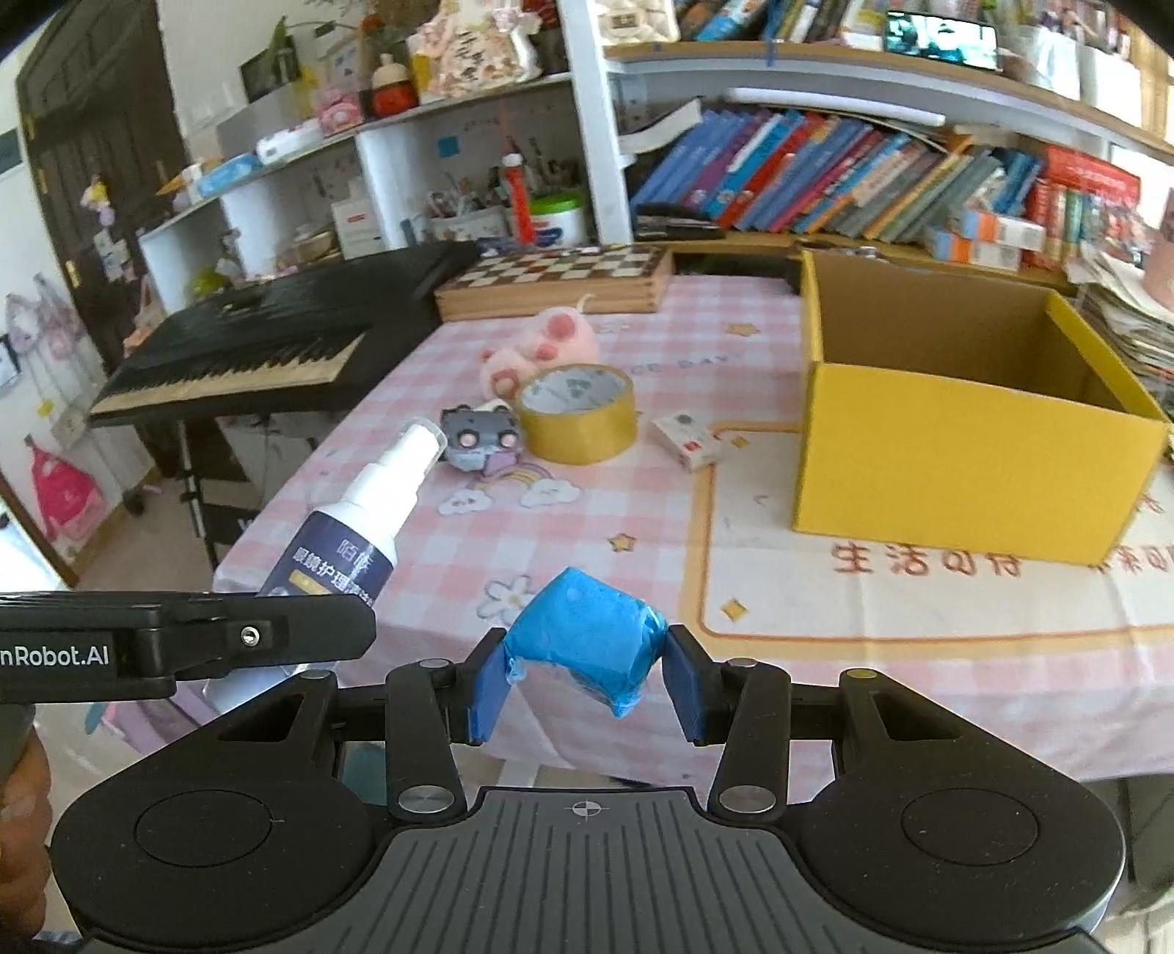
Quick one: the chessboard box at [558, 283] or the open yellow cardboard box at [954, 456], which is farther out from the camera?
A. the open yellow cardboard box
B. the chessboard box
B
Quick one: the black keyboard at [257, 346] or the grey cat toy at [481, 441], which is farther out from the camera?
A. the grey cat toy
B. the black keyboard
B
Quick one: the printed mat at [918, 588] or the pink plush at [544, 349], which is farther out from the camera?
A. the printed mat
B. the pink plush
B
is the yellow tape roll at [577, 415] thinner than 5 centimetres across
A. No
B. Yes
A
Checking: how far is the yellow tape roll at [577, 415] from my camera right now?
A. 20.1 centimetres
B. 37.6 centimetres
B
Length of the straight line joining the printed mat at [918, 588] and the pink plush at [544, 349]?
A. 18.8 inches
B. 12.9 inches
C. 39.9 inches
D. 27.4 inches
B
